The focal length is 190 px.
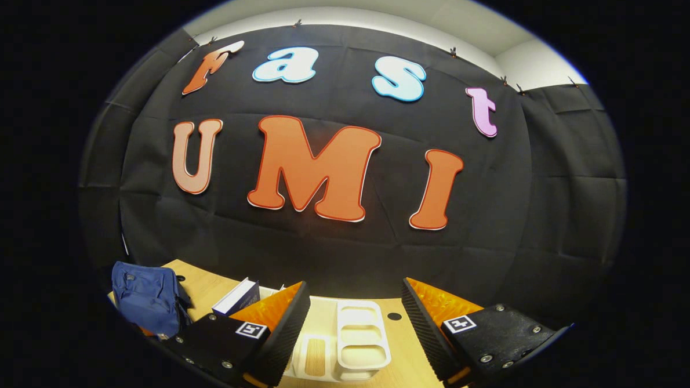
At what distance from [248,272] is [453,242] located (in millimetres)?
793

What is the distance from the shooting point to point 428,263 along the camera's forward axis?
0.609m

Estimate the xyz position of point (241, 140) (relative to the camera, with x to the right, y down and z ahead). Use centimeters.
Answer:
(-32.6, -19.5, 50.0)

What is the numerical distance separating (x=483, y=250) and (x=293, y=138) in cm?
90.7

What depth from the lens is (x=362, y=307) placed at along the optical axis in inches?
14.74

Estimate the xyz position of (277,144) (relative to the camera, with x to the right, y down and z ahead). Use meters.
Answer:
(-0.199, -0.166, 0.508)

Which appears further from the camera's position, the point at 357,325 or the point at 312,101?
the point at 312,101

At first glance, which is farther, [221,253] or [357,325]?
[221,253]

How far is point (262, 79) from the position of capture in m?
0.489

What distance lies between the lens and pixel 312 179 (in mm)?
528

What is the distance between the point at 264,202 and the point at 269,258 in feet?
0.750

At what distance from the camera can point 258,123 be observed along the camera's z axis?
1.639 ft

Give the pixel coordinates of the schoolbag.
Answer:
(144, 297)

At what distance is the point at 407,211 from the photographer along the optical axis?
572 millimetres

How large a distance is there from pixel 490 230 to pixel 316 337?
811 mm

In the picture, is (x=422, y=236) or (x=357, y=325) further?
(x=422, y=236)

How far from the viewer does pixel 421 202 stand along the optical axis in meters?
0.570

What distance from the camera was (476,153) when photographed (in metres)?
0.572
